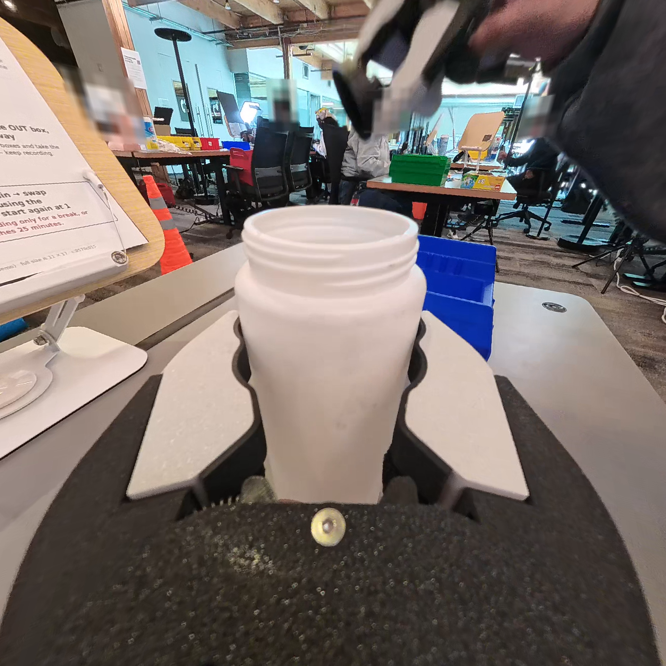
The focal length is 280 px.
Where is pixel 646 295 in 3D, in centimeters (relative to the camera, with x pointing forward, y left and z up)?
(212.4, -238.2, 28.3)

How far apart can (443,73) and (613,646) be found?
33.0cm

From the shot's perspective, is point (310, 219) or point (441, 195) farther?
point (441, 195)

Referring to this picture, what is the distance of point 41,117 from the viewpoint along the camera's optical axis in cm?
24.5

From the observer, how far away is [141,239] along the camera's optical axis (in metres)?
0.287

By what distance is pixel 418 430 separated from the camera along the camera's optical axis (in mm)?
70

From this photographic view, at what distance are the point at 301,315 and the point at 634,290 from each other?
3152 mm

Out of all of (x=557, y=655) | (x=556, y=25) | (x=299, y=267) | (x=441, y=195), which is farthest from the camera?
(x=441, y=195)

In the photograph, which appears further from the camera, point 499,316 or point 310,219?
point 499,316

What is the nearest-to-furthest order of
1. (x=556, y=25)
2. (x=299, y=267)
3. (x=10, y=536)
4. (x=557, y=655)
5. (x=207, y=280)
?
1. (x=557, y=655)
2. (x=299, y=267)
3. (x=10, y=536)
4. (x=556, y=25)
5. (x=207, y=280)

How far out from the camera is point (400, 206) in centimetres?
193.9

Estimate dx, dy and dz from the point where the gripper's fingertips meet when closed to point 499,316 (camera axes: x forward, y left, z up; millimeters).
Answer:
(307, -270, 17)

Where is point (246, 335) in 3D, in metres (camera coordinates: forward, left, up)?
(0.100, 0.031, -0.001)

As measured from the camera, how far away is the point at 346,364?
0.089 meters

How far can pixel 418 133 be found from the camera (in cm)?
289.9

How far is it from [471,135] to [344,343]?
270.1cm

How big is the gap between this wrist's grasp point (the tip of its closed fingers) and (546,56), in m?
0.290

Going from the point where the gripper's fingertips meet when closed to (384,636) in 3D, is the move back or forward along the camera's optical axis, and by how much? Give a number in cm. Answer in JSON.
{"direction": "back", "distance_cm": 10.5}

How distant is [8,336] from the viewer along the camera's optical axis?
1398 millimetres

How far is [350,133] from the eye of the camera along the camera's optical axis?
75.17 inches

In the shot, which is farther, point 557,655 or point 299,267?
point 299,267

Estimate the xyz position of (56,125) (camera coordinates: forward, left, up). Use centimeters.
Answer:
(25.3, 25.0, 18.8)

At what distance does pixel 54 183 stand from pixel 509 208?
5.179 m

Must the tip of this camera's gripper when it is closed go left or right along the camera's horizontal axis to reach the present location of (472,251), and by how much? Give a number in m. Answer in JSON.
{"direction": "right", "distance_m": 0.216}

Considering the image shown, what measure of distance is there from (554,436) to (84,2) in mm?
7478

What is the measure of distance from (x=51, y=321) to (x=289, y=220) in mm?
353

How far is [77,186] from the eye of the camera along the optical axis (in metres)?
0.255
